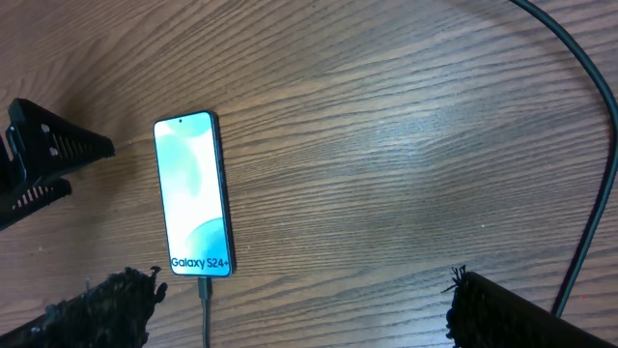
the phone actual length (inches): 6
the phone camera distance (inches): 12
